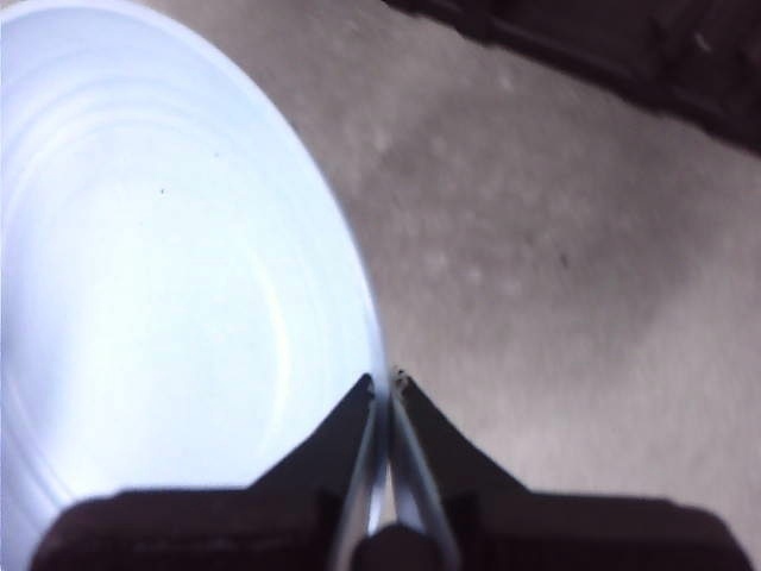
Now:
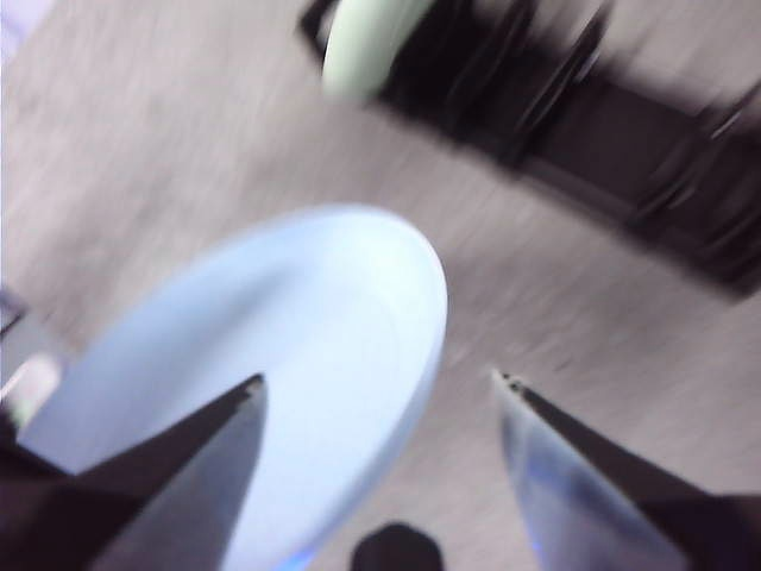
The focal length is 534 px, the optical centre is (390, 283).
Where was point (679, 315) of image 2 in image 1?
[698, 188]
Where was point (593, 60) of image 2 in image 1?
out of view
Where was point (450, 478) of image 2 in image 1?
[440, 399]
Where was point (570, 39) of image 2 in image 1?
out of view
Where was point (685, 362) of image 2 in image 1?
[705, 244]
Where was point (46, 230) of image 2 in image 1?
out of view
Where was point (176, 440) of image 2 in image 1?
on the gripper
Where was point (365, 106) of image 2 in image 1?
out of view
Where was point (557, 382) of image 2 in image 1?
[553, 283]
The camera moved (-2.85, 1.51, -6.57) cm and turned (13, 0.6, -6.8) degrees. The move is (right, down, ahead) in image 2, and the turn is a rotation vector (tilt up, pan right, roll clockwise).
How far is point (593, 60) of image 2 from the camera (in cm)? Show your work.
In image 1: out of view, so can't triangulate
Depth by eye ≈ 43.5 cm
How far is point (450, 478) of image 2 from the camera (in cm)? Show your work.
In image 1: (440, 399)
Lens distortion: small
Without the rotation = (440, 399) rotated by (-13, -0.6, 6.8) degrees = (415, 540)
Parallax in y = 540 − 478 = 62 px
Pixels from centre = 540 − 283 = 257 px
Depth = (focal length × move down − pixels from centre × move ahead) ÷ parallax = (534 × 1.51 − 257 × (-6.57)) ÷ 62 = (806.34 − (-1688.49)) ÷ 62 = 2494.83 ÷ 62 = 40.2 cm
